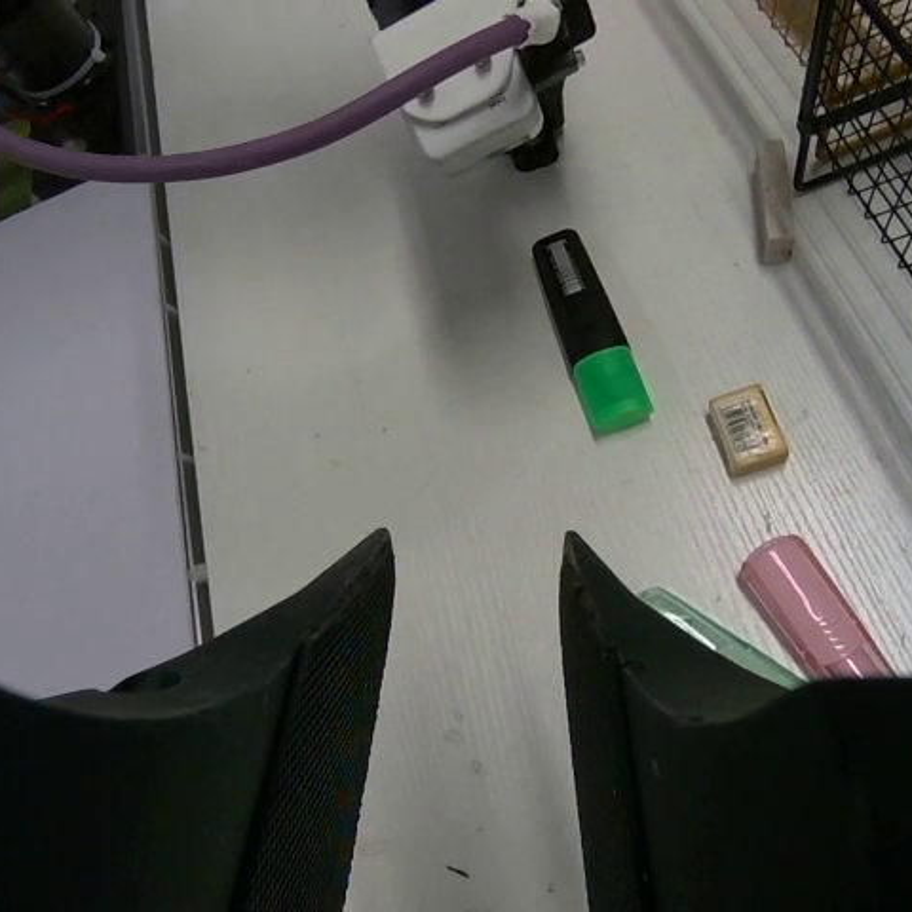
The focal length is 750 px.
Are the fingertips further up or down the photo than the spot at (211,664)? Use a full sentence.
In the photo, the fingertips appear further up.
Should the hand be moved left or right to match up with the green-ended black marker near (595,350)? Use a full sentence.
In the photo, the green-ended black marker near (595,350) is found to the right of the gripper.
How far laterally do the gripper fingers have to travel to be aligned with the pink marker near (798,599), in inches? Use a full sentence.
To be in line with the pink marker near (798,599), the fingertips should slide 4.5 in to the right.
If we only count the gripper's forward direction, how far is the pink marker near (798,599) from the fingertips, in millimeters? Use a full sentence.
For the fingertips to be even with the pink marker near (798,599), the arm must advance 54 mm.
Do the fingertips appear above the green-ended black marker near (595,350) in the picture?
No.
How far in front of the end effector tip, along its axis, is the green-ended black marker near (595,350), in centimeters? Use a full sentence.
Measured along the approach axis, the fingertips are short of the green-ended black marker near (595,350) by 16.4 cm.
